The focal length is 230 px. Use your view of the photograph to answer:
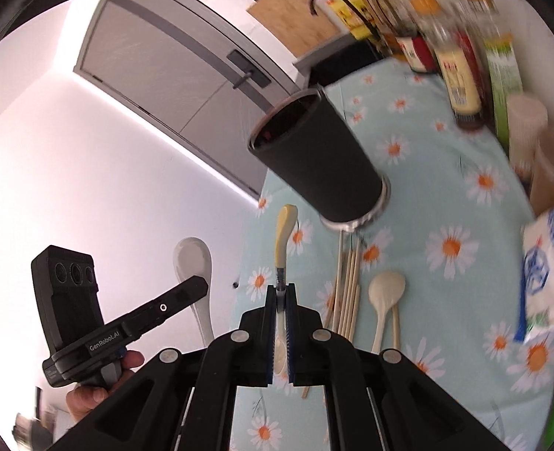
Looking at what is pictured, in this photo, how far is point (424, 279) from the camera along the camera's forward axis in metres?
0.20

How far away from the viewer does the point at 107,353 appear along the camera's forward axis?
95mm

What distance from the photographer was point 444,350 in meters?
0.14

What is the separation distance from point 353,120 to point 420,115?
0.15 metres

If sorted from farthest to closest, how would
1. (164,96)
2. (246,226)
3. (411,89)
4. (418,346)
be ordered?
(246,226), (164,96), (411,89), (418,346)

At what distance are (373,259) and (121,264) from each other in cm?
134.6

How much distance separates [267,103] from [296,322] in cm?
132.9

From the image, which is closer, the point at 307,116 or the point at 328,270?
the point at 307,116

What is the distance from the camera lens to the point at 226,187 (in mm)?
1813

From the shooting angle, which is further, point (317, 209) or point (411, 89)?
point (411, 89)

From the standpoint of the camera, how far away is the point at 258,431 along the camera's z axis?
21.5cm

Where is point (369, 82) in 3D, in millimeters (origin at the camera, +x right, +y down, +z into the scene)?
(232, -365, 457)

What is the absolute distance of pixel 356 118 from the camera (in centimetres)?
41.7

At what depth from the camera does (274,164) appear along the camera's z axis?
9.19 inches

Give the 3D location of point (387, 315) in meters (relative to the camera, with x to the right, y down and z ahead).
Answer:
(0.118, 0.093, 0.207)

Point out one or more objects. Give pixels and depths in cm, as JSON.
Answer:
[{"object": "beige spoon", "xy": [387, 286], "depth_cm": 21.5}, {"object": "yellow-handled utensil", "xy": [285, 227], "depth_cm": 11.6}, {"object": "cup", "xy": [318, 164], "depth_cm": 22.2}]

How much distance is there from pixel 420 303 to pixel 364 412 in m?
0.19

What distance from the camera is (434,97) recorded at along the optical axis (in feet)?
0.95
